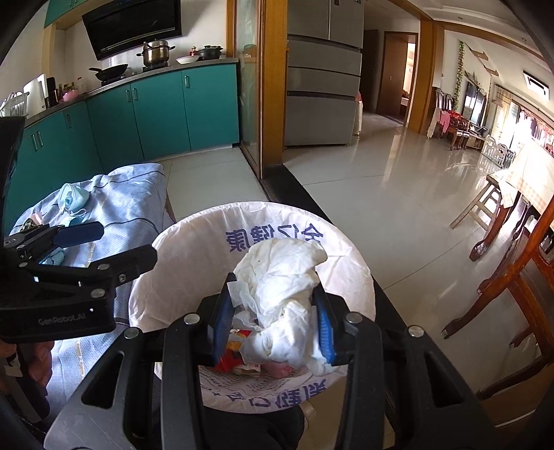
- Tell me which of the surface at (339, 201) and the crumpled white tissue wad at (284, 294) sits nearer to the lens. Use a full sentence.
- Of the crumpled white tissue wad at (284, 294) and the surface at (339, 201), the one nearer the lens is the crumpled white tissue wad at (284, 294).
- Give me the range from the camera to the white printed bag at (194, 242). I need it in centimetres. Use a full sentence.
- The depth of the white printed bag at (194, 242) is 30.6 cm.
- How far do you reckon the white printed bag at (194, 242) is from the surface at (339, 201) in centimetres? Use a full sentence.
- The segment joining the white printed bag at (194, 242) and the surface at (339, 201) has a length of 105.2 cm.
- Tell me how far into the scene the surface at (259, 188) sits, measured from the camera. I need it in centimetres. Use a full sentence.
- The surface at (259, 188) sits 127.7 cm from the camera.
- From this vantage point, how far off is the surface at (282, 92) in centimetres? Use a full sentence.
- The surface at (282, 92) has a depth from the camera of 116.7 cm.
- depth from camera for the surface at (184, 90)
I need it in centimetres. Use a full sentence.
- The surface at (184, 90) lies at roughly 129.2 cm from the camera.
- distance camera the surface at (192, 52)
I need it in centimetres. Use a full sentence.
- From the viewpoint of this photo, the surface at (192, 52) is 137.8 cm away.
